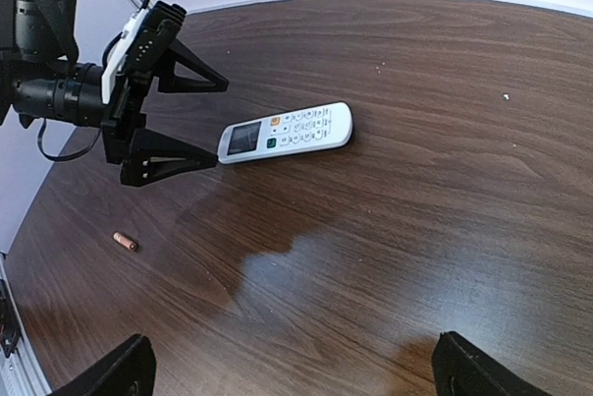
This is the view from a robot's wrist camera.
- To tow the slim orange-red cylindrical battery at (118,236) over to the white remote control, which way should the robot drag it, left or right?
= right
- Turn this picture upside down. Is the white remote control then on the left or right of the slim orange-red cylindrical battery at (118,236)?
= left
